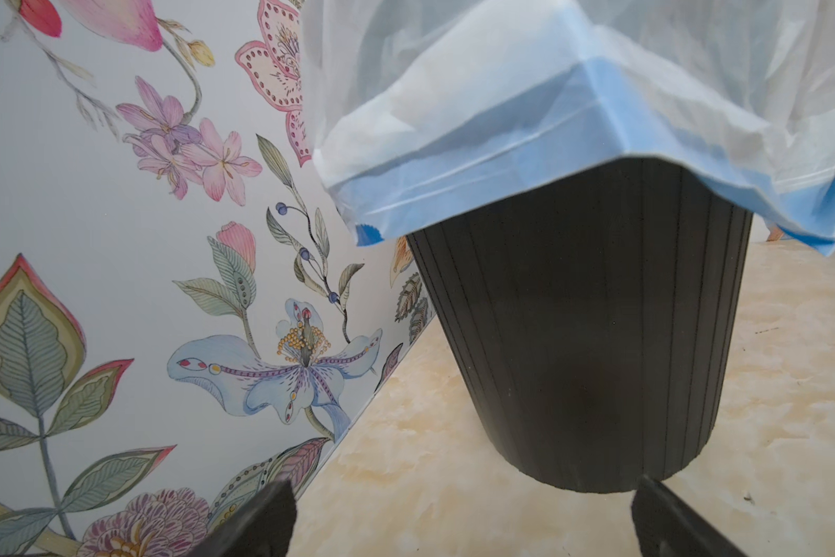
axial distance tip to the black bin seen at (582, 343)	8 centimeters
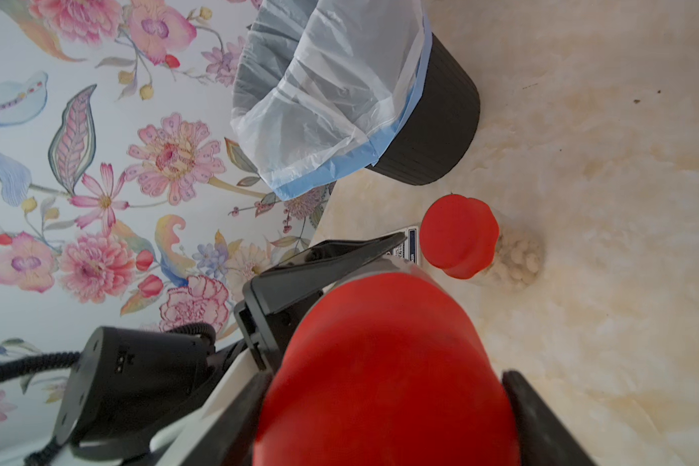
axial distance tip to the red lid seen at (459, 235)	19 centimeters
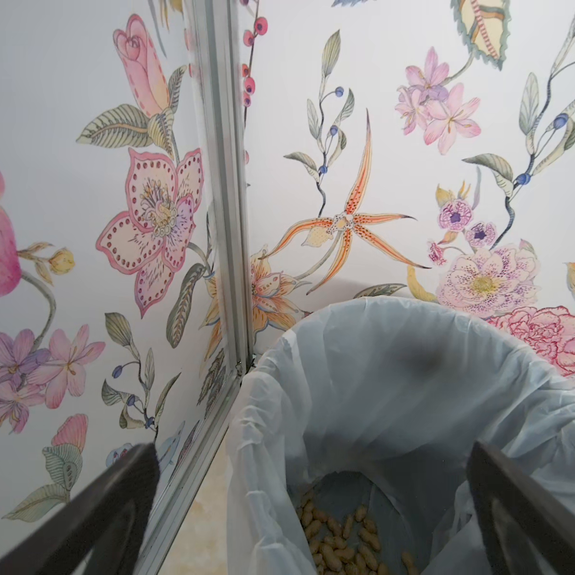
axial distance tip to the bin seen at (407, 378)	18 centimeters
